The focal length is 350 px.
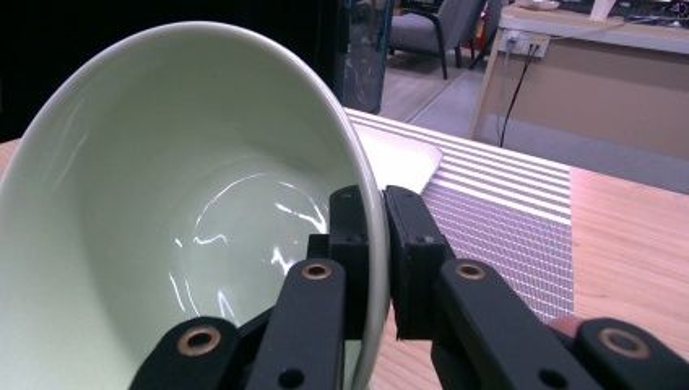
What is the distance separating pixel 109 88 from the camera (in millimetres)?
123

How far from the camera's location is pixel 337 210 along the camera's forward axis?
91mm

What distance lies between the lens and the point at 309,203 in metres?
0.164

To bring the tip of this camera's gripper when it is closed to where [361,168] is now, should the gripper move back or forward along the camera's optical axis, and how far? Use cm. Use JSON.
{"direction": "back", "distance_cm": 3.0}

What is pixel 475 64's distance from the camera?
3.498 meters

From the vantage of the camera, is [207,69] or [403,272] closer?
[403,272]

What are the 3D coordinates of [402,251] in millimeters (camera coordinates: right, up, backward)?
(12, -12, -75)

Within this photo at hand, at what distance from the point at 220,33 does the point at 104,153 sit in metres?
0.082

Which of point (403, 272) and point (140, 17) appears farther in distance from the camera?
point (140, 17)

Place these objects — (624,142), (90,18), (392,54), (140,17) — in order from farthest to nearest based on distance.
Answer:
(392,54) → (624,142) → (140,17) → (90,18)

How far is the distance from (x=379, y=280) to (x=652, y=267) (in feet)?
1.226

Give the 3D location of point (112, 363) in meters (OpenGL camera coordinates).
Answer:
(-0.088, -0.064, -0.133)

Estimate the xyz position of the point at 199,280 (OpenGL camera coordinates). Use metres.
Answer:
(-0.069, -0.041, -0.168)

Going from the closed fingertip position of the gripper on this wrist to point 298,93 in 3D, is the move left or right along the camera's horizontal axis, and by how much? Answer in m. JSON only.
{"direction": "left", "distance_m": 0.023}

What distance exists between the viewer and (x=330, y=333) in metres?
0.055

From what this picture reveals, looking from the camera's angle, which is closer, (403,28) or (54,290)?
(54,290)

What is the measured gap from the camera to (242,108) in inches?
5.59

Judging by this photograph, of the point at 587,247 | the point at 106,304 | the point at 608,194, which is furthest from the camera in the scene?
the point at 608,194

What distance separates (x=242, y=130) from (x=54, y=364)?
0.348 ft

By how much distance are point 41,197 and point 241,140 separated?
0.077 metres

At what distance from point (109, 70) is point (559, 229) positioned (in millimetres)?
394

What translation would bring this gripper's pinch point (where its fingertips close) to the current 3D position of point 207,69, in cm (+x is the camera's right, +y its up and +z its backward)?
(-5.6, 5.0, -0.9)

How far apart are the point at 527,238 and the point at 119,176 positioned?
1.121ft

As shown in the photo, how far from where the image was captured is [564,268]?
1.028 feet

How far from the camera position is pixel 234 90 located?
0.133 metres

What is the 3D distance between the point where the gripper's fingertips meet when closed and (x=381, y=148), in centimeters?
37.3

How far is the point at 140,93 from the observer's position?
0.131 metres
